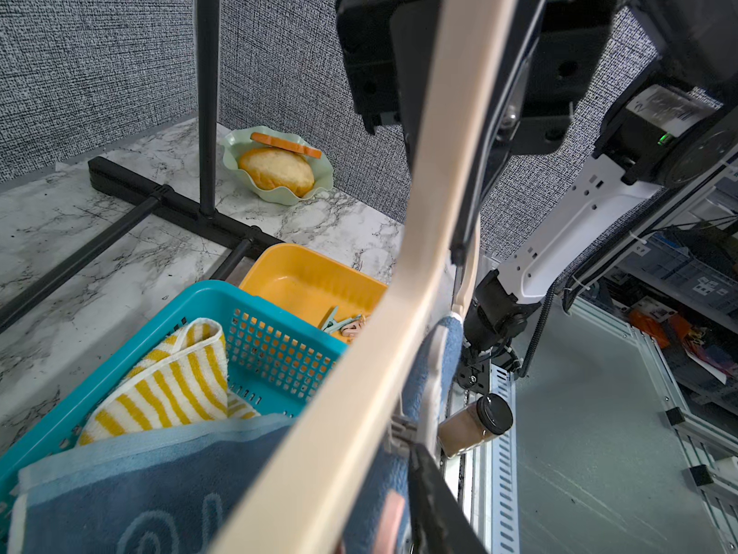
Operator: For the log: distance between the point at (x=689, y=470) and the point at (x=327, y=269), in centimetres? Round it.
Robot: Roughly 75 centimetres in a straight line.
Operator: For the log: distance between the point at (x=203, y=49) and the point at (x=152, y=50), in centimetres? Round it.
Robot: Roughly 37 centimetres in a straight line.
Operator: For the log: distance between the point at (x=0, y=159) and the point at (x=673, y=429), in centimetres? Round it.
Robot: Roughly 125 centimetres in a straight line.
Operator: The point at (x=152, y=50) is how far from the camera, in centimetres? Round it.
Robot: About 58 centimetres from the camera.
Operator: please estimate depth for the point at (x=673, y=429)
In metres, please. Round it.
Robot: Looks like 0.65 metres.
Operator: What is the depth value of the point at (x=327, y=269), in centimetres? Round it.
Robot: Somewhere near 49 centimetres.
